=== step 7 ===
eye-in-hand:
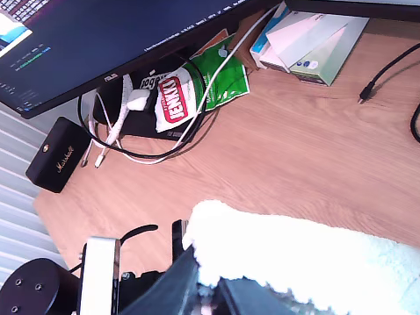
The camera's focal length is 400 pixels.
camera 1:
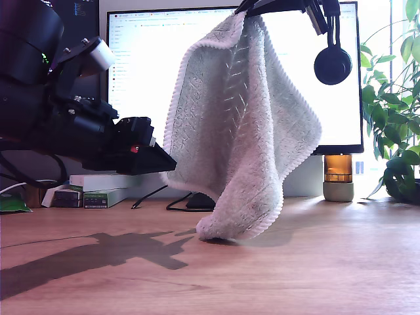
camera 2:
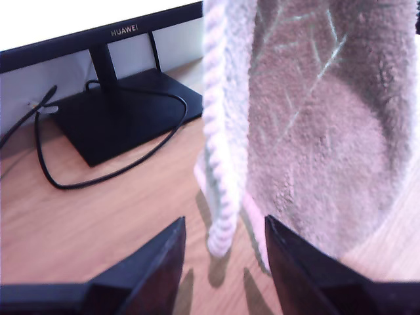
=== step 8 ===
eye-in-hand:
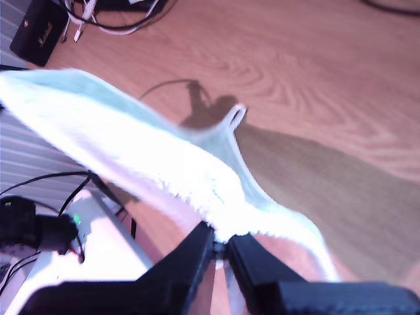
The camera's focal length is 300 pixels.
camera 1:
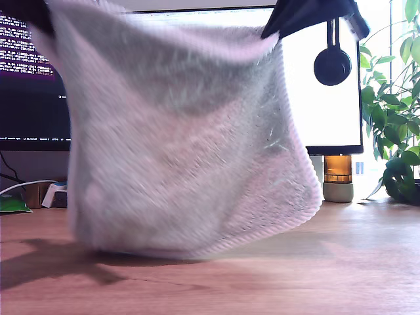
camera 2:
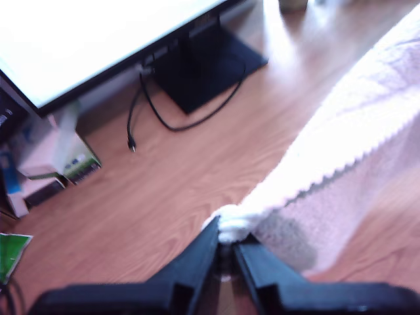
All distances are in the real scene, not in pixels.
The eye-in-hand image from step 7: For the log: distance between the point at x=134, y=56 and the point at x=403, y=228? 435 millimeters
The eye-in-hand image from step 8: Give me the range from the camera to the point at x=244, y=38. 444 millimeters
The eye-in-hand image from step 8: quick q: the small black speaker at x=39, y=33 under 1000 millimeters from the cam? yep
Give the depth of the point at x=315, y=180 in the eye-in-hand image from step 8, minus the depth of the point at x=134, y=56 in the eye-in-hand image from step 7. -269 millimeters
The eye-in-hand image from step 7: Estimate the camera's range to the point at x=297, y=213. 464 millimeters
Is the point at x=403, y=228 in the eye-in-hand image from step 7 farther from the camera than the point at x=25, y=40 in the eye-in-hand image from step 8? nope
